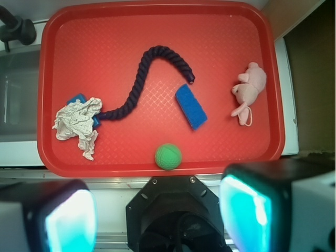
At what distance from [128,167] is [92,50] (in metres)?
0.211

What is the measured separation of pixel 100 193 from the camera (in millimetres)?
280

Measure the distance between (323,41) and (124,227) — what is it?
1.388 feet

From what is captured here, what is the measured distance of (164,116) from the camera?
0.952ft

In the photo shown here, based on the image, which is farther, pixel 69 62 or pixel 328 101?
pixel 69 62

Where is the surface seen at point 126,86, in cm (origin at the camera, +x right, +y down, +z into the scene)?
(-5.6, -7.1, 29.2)

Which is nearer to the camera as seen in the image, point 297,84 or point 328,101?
point 328,101

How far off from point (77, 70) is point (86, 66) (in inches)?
0.59

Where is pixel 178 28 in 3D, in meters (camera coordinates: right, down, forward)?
(0.033, -0.178, 0.302)

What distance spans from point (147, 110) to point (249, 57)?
207 mm

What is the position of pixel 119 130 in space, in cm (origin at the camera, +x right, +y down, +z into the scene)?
(-6.7, 0.4, 28.7)

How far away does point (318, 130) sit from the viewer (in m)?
0.253

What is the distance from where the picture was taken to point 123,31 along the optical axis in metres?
0.300

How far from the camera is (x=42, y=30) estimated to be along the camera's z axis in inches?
11.89

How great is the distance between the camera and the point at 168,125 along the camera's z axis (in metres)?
0.289

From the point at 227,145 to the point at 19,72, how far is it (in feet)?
1.287

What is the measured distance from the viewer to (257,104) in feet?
0.970

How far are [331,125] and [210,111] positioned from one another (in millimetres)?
181

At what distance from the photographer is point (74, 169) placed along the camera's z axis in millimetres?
275

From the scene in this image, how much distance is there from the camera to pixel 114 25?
30.0 centimetres
